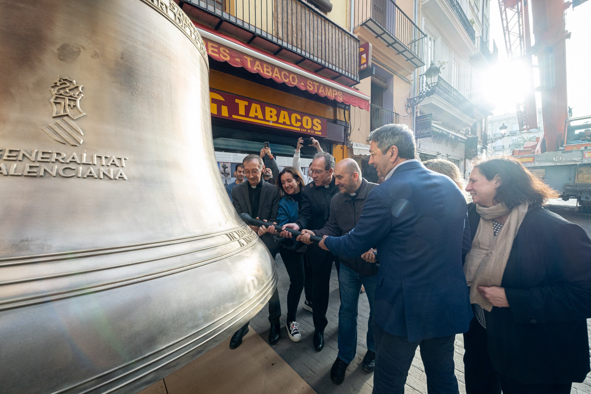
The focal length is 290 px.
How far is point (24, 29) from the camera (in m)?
0.932
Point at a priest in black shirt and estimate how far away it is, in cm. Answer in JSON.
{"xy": [318, 221], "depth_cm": 259.4}
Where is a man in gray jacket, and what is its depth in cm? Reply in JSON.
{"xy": [350, 265], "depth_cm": 206.3}
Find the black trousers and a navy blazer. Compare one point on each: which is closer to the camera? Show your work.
Black trousers: pixel (321, 285), depth ≈ 232.8 cm
Navy blazer: pixel (415, 253), depth ≈ 144.6 cm
Depths: 144.6 < 232.8
Closer to the camera: navy blazer
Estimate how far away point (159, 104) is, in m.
1.110
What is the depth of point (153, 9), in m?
1.107
